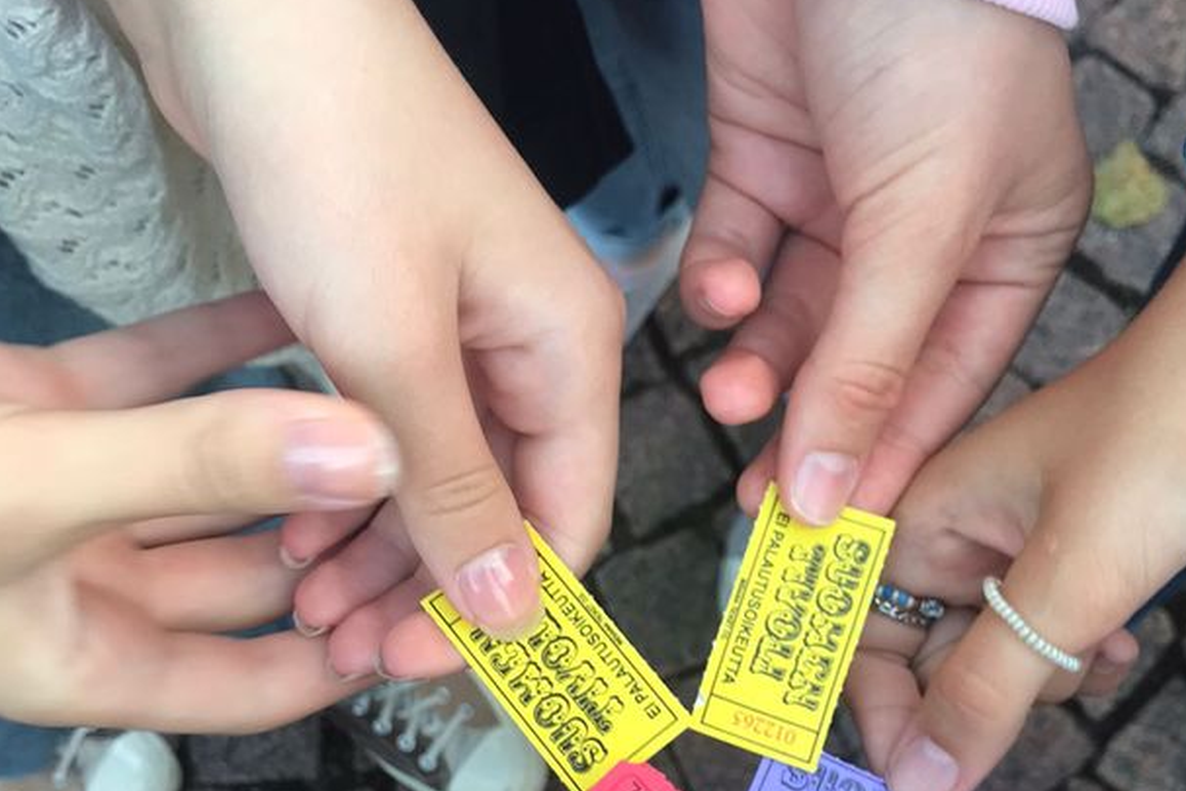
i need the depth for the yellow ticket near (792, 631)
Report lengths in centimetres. 30.6 centimetres
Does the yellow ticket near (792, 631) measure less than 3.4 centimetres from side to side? Yes
